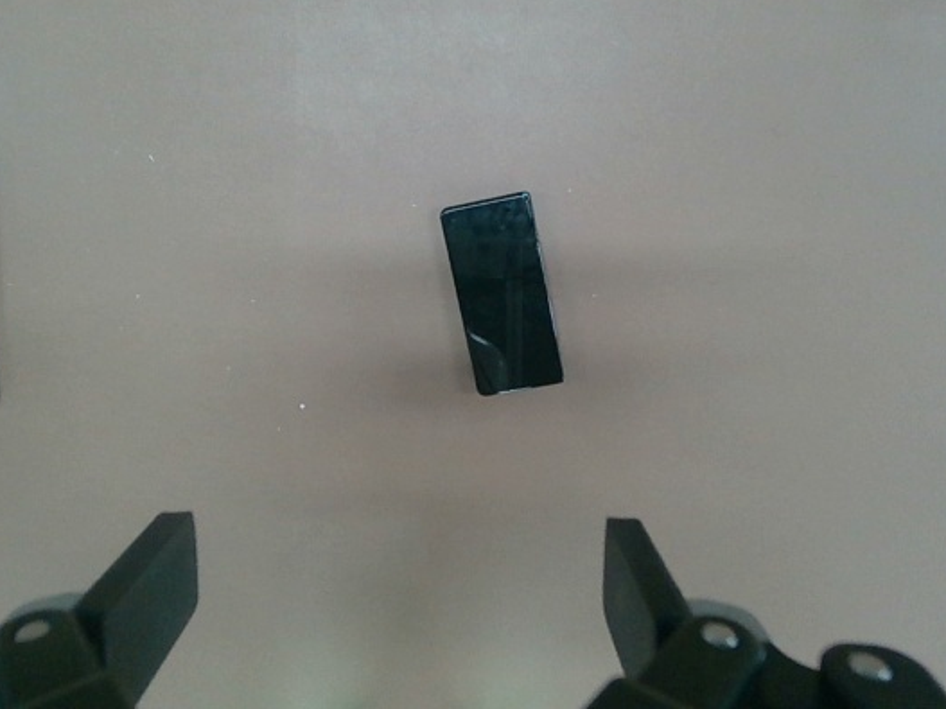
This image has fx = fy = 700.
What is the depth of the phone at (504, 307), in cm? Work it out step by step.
True size ≈ 15.5 cm
Opposite edges: (484, 201), (521, 388)
Size in the image = √((521 − 484)² + (388 − 201)²) = 191 px
Distance from the camera = focal length × true size / size in the image = 700 × 15.5 / 191 = 56.8 cm
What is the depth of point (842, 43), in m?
0.52
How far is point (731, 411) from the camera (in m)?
0.57
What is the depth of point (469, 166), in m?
0.54
